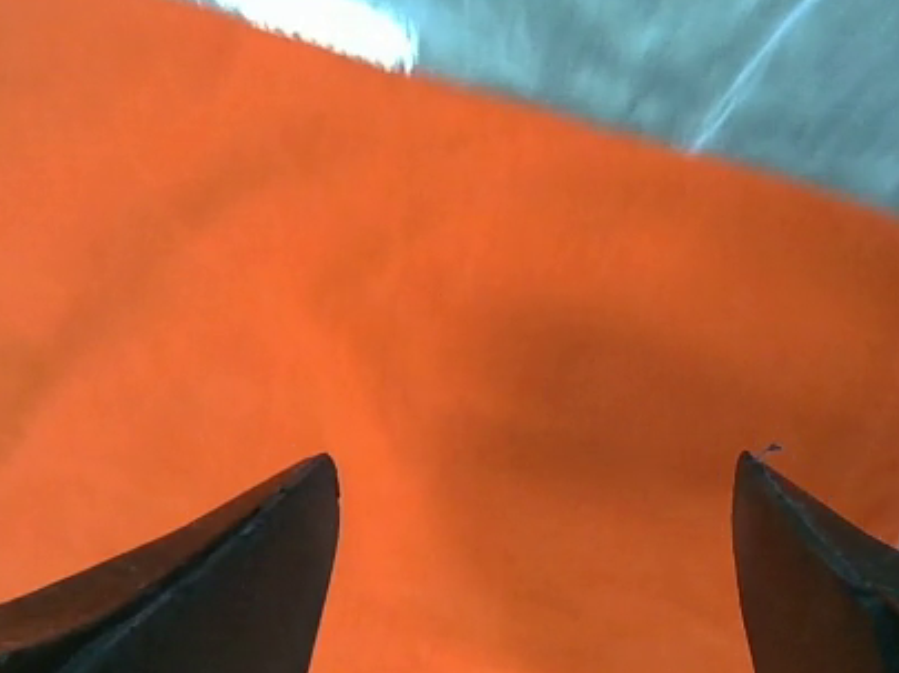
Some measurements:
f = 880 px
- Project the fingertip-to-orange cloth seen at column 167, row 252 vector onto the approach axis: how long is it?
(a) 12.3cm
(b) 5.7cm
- b
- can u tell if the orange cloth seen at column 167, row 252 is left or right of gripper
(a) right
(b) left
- b
